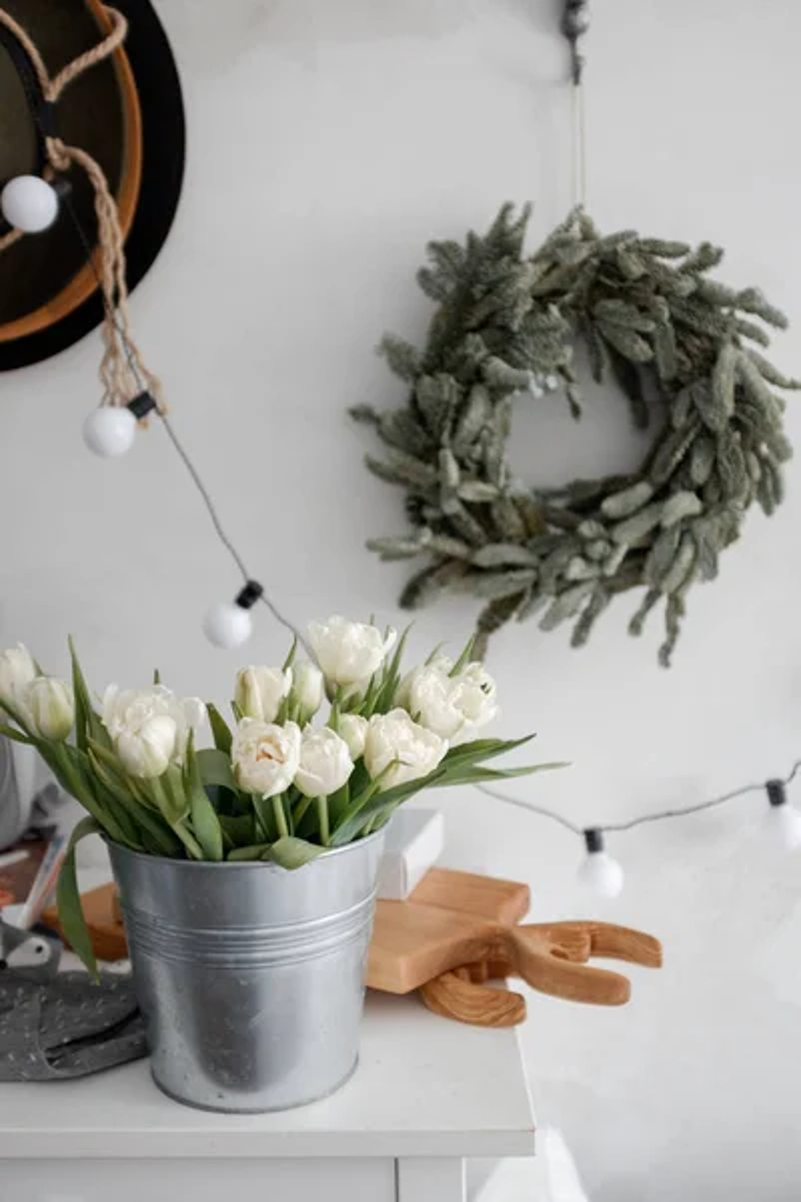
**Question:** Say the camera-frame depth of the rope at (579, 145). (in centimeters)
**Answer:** 183.1 cm

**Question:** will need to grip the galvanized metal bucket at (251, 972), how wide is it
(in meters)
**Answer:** 0.187 m

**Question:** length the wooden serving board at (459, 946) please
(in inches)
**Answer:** 20.4 in

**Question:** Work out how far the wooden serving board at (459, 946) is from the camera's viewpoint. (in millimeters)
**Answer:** 1573 mm

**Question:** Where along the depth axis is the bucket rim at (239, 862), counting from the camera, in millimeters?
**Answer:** 1378 mm

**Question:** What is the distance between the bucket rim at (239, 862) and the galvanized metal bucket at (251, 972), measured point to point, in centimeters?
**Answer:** 8.5 cm

